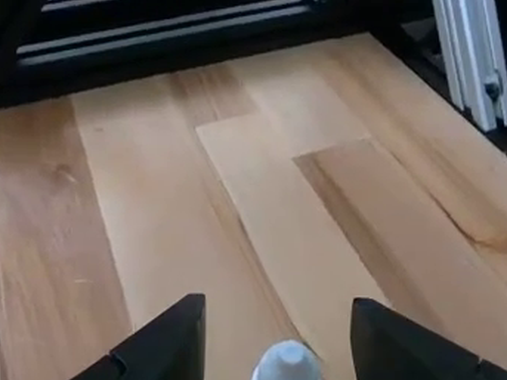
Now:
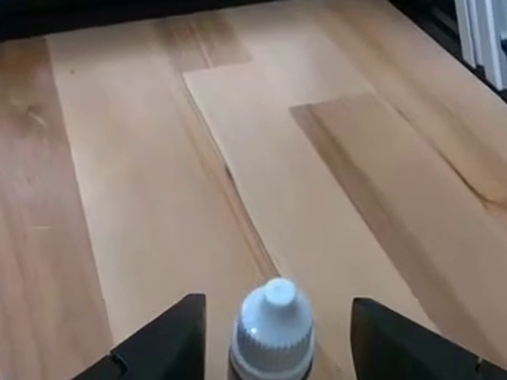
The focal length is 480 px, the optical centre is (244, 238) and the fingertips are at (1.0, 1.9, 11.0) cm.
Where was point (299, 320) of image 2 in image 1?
[310, 373]
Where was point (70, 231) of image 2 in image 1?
[104, 283]
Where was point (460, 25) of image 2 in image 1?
[447, 70]
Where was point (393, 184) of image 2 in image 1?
[390, 227]
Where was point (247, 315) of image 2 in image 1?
[265, 368]
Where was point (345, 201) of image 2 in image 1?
[346, 246]
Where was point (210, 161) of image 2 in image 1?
[225, 214]
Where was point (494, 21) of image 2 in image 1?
[478, 66]
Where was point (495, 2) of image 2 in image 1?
[478, 50]
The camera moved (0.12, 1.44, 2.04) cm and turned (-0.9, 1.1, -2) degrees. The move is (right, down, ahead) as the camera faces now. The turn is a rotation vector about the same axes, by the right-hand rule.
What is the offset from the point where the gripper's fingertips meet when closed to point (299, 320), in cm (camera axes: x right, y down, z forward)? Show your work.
Same point in image 1: (310, 373)
Lens distortion: small
Corrected for the turn = (310, 373) rotated by (0.9, -1.1, 2) degrees = (296, 367)
Parallax in y = 367 − 320 = 47 px
Pixels from centre = 367 − 238 = 129 px
Depth = (focal length × move down − pixels from centre × move ahead) ÷ parallax = (480 × 1.44 − 129 × 2.04) ÷ 47 = (691.2 − 263.16) ÷ 47 = 428.04 ÷ 47 = 9.1 cm
Right of the camera = (x − centre x) × depth ÷ focal length = (299 − 244) × 9.1 ÷ 480 = 1.0 cm
Down from the camera = (y − centre y) × depth ÷ focal length = (320 − 238) × 9.1 ÷ 480 = 1.6 cm
Offset = (right, down, depth) − fingertips = (1.0, 1.6, 9.1) − (1.0, 1.9, 11.0) = (0.0, -0.3, -1.9) cm
Would the fingertips close on that exact spot? yes
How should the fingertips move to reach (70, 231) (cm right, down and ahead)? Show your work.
Same point in image 1: (104, 283)
Lens distortion: small
Corrected for the turn = (104, 283) rotated by (0.9, -1.1, 2) degrees = (93, 271)
Parallax in y = 271 − 231 = 40 px
Pixels from centre = 271 − 238 = 33 px
Depth = (focal length × move down − pixels from centre × move ahead) ÷ parallax = (480 × 1.44 − 33 × 2.04) ÷ 40 = (691.2 − 67.32) ÷ 40 = 623.88 ÷ 40 = 15.6 cm
Right of the camera = (x − centre x) × depth ÷ focal length = (70 − 244) × 15.6 ÷ 480 = -5.7 cm
Down from the camera = (y − centre y) × depth ÷ focal length = (231 − 238) × 15.6 ÷ 480 = -0.2 cm
Offset = (right, down, depth) − fingertips = (-5.7, -0.2, 15.6) − (1.0, 1.9, 11.0) = (-6.7, -2.1, 4.6) cm
Would the fingertips close on that exact spot? no
